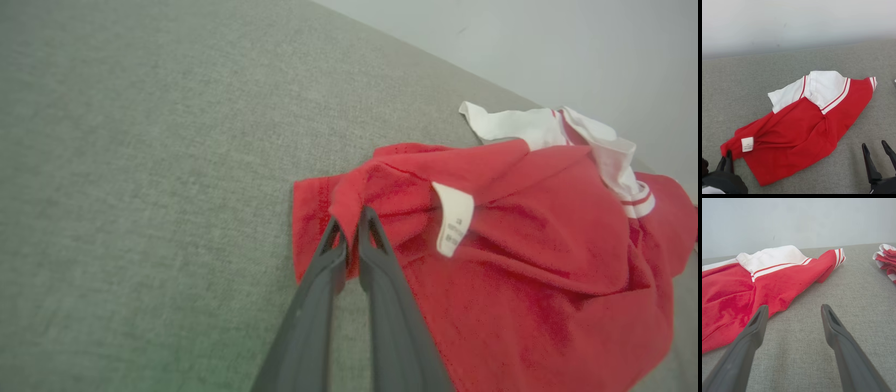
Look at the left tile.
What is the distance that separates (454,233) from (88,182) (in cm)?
15.7

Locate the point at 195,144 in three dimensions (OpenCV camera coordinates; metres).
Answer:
(-0.075, -0.030, 0.126)

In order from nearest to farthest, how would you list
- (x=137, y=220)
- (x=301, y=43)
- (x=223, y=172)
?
1. (x=137, y=220)
2. (x=223, y=172)
3. (x=301, y=43)

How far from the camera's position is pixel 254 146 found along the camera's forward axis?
0.448 ft

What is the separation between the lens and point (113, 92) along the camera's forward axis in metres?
0.12

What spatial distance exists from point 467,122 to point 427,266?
0.16m

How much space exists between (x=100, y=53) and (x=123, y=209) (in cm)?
10.0

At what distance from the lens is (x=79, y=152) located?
0.349 feet

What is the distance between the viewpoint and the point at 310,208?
12.8 cm

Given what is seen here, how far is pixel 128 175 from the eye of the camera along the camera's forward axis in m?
0.11

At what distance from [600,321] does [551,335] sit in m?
0.04

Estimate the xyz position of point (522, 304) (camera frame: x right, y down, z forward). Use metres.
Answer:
(0.096, 0.055, 0.143)

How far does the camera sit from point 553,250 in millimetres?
153

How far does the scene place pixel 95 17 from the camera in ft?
0.48

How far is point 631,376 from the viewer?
138mm

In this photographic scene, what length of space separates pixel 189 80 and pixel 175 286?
0.11m

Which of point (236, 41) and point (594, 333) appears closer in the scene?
point (594, 333)

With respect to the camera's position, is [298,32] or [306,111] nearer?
[306,111]

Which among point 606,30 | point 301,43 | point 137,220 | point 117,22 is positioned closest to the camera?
point 137,220

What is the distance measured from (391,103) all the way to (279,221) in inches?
5.23

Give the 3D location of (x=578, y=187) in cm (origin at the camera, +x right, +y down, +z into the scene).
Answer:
(15.5, -1.3, 17.3)

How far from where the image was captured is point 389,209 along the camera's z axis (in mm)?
122

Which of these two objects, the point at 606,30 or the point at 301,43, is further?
the point at 606,30
